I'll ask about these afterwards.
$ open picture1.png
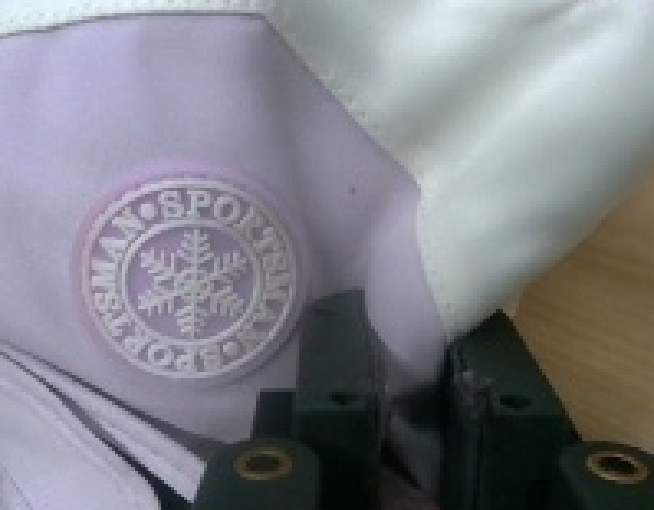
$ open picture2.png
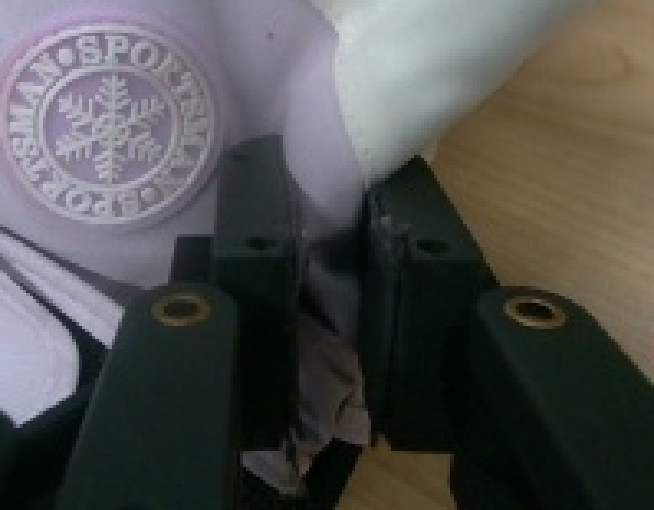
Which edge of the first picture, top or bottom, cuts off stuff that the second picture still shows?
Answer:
bottom
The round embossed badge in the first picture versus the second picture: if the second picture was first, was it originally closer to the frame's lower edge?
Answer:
no
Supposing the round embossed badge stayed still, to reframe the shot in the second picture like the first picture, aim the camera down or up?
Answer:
up
